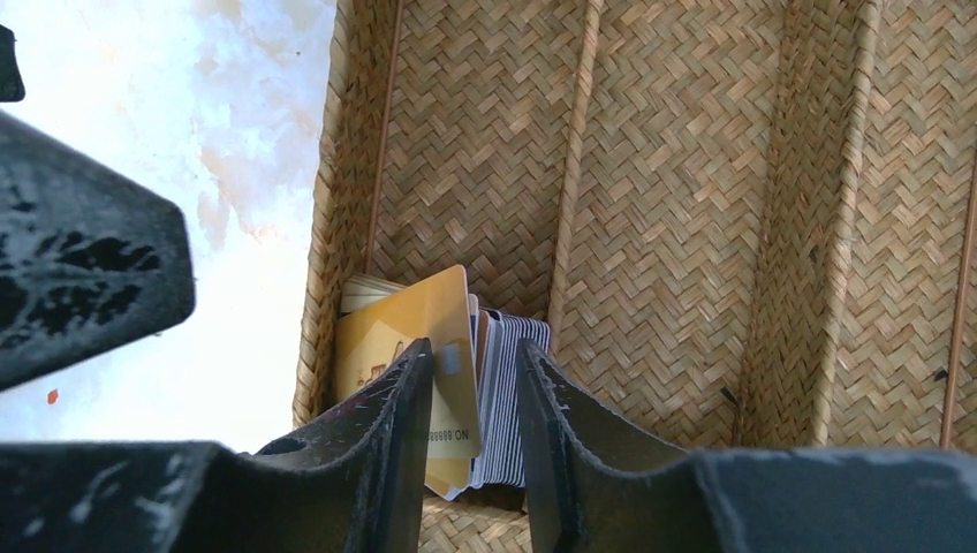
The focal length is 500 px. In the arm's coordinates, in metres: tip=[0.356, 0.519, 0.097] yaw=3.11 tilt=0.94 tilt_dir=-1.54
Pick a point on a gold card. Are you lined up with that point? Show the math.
Gold card: pixel (425, 311)
Spot straight below the gripper: (475, 348)
Error right in the image ≈ -0.016 m
Error up in the image ≈ 0.011 m
Image right, in the arm's axes = (cos(yaw), sin(yaw)) = (cos(3.11), sin(3.11)) = (-1.000, 0.032)
Image up, in the arm's axes = (-sin(yaw), cos(yaw)) = (-0.032, -1.000)
Move = error right × image right + error up × image up = -0.016 × (-1.000, 0.032) + 0.011 × (-0.032, -1.000) = (0.016, -0.012) m
Target = tip + move = (0.356, 0.519) + (0.016, -0.012) = (0.372, 0.507) m
Length of the move = √(0.016² + (-0.012)²) = 0.02000 m
Lined up (within 0.02 m)? 0.02000 ≥ 0.02, so no
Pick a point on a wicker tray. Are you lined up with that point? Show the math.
Wicker tray: pixel (683, 164)
Spot straight below the gripper: (475, 348)
Error right in the image ≈ 0.085 m
Error up in the image ≈ 0.077 m
Image right, in the arm's axes = (cos(yaw), sin(yaw)) = (cos(3.11), sin(3.11)) = (-1.000, 0.032)
Image up, in the arm's axes = (-sin(yaw), cos(yaw)) = (-0.032, -1.000)
Move = error right × image right + error up × image up = 0.085 × (-1.000, 0.032) + 0.077 × (-0.032, -1.000) = (-0.087, -0.074) m
Target = tip + move = (0.356, 0.519) + (-0.087, -0.074) = (0.269, 0.445) m
Length of the move = √((-0.087)² + (-0.074)²) = 0.114 m
Lined up (within 0.02 m)? 0.114 ≥ 0.02, so no
